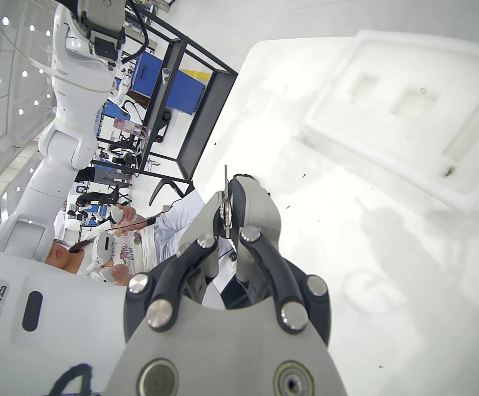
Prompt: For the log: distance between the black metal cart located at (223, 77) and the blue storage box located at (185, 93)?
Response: 110.9cm

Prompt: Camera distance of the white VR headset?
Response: 78.2cm

